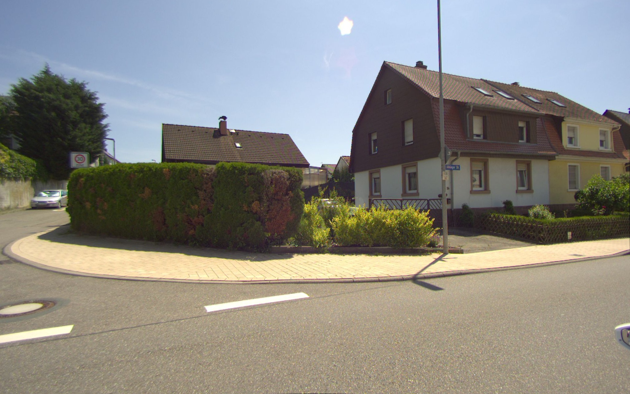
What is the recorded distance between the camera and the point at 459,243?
11508mm

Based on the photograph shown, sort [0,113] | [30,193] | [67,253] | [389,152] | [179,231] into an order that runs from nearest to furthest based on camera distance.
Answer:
1. [67,253]
2. [179,231]
3. [389,152]
4. [30,193]
5. [0,113]

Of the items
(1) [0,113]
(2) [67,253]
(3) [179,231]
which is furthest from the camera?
(1) [0,113]

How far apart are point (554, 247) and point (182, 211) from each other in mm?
11808

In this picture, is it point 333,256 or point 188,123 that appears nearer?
point 333,256

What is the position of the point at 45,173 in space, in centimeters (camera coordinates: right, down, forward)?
(-2420, -218, 2878)

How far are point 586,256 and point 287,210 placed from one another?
8.66m

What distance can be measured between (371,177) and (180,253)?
16.3 m

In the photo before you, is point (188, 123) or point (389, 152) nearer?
point (389, 152)

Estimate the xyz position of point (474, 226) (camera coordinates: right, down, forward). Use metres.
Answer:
(7.17, 1.19, 14.77)

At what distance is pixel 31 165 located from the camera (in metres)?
26.2

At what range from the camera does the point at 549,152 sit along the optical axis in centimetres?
1888

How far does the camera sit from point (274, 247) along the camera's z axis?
879 cm

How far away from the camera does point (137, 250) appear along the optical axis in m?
8.39

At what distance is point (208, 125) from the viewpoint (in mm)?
31646

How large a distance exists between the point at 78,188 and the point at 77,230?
4.61ft

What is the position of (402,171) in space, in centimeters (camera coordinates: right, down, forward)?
(501, -155, 1907)

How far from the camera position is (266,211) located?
9859 millimetres

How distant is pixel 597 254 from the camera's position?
31.1 feet

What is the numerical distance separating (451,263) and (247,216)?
520 cm

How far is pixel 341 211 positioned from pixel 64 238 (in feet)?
27.8

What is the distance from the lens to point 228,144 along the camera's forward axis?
29.7 meters

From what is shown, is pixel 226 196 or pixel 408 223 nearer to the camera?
pixel 226 196
